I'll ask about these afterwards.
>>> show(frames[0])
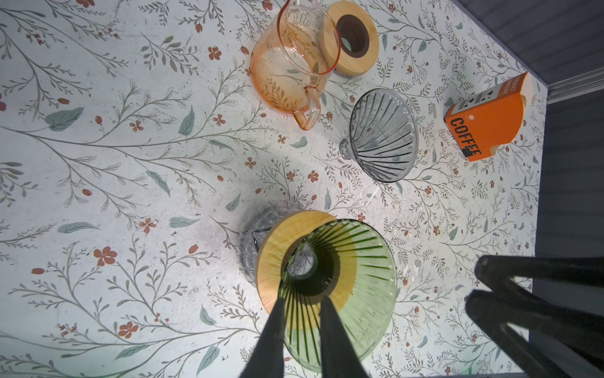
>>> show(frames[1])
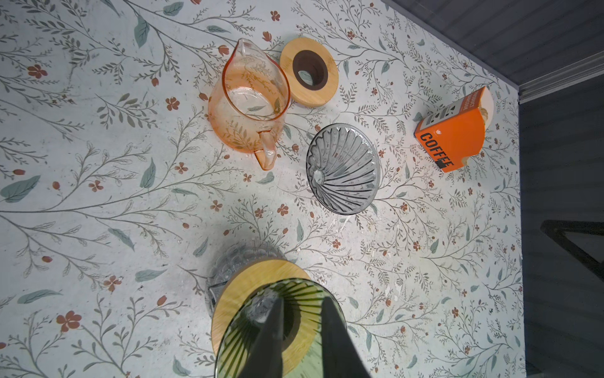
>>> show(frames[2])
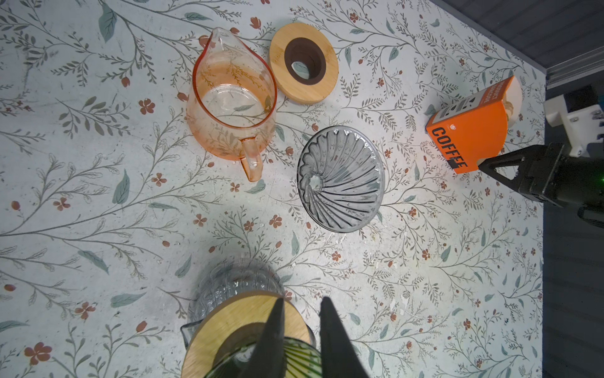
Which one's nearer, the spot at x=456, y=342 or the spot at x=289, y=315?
The spot at x=289, y=315.
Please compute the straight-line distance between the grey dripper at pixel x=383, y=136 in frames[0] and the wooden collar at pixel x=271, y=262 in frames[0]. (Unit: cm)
Approx. 23.2 cm.
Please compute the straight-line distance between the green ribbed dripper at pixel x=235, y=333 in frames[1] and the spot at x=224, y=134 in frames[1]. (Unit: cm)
Approx. 20.1 cm.
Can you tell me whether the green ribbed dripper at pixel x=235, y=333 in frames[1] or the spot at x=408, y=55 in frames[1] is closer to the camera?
The green ribbed dripper at pixel x=235, y=333 in frames[1].
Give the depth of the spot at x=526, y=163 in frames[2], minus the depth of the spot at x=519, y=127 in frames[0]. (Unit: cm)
-4.9 cm.
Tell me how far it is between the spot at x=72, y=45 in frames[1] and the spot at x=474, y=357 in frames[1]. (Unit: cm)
Approx. 81.6 cm.
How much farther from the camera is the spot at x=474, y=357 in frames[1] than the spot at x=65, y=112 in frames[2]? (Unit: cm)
22.6 cm.
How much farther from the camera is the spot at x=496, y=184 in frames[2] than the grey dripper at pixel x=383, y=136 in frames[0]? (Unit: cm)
14.8 cm.
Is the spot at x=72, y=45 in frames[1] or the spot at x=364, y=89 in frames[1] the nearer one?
The spot at x=72, y=45 in frames[1].
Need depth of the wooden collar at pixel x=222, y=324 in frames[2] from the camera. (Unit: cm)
Approx. 16.2 cm.
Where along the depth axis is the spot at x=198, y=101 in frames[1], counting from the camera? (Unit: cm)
Approx. 29.0 cm.
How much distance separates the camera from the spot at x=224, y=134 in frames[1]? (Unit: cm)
Approx. 26.4 cm.
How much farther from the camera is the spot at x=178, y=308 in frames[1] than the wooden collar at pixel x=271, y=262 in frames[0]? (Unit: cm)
7.9 cm.
